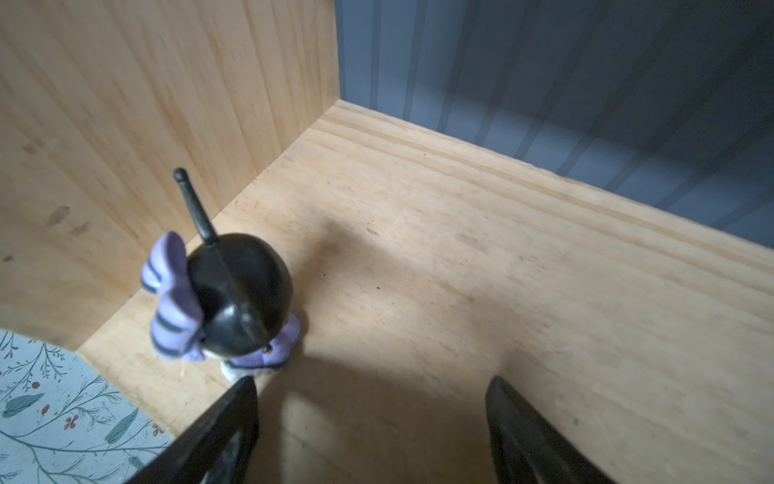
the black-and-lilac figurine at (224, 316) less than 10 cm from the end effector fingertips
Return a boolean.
true
